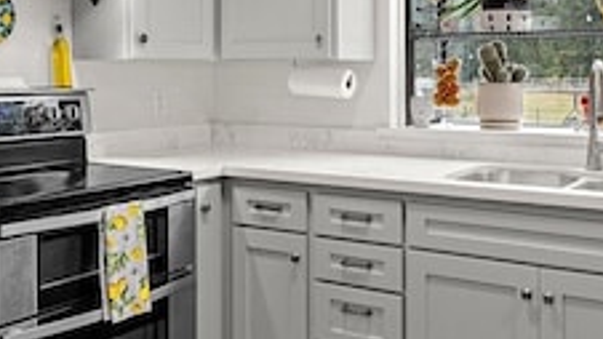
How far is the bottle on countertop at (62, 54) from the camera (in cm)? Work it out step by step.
Edge pixels: (57, 19), (63, 89)
True span ≈ 27.8 cm
Apparent span = √((63 − 57)² + (89 − 19)²) = 70 px
Focal length ≈ 790 px
Depth = focal length × true span / apparent span = 790 × 27.8 / 70 = 313.7 cm
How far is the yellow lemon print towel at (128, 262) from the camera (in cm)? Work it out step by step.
Edge pixels: (120, 204), (128, 319)
True span ≈ 36.4 cm
Apparent span = √((128 − 120)² + (319 − 204)²) = 115 px
Depth = focal length × true span / apparent span = 790 × 36.4 / 115 = 250.1 cm
